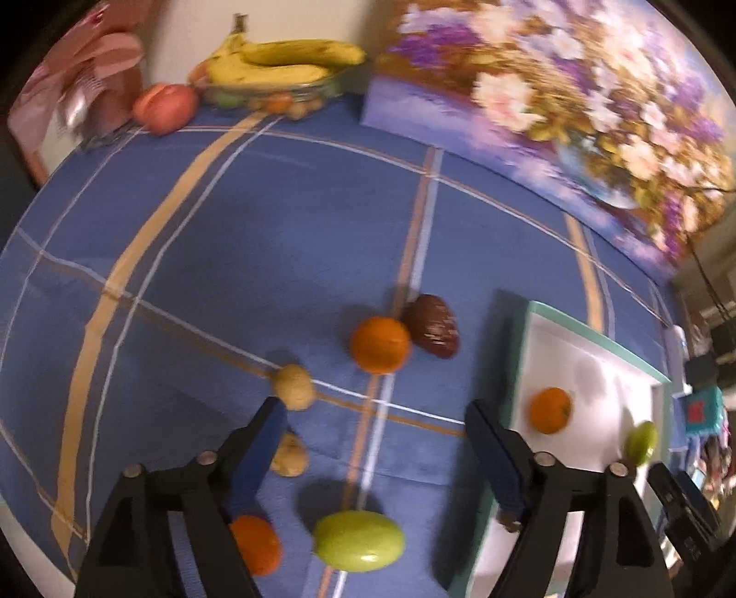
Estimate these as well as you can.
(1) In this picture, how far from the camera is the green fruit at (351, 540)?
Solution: 11.3 centimeters
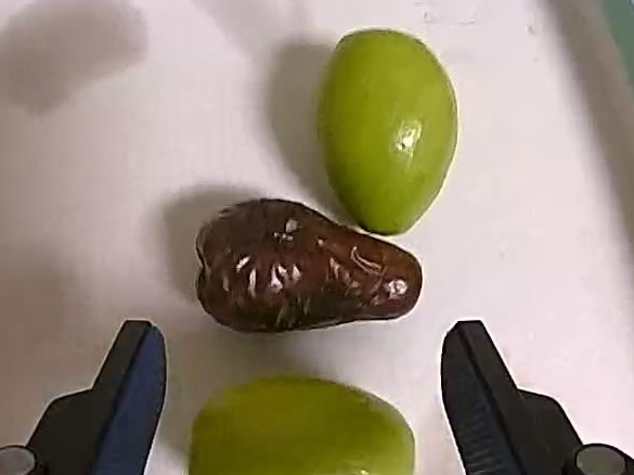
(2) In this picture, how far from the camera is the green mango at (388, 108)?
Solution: 15.9 centimeters
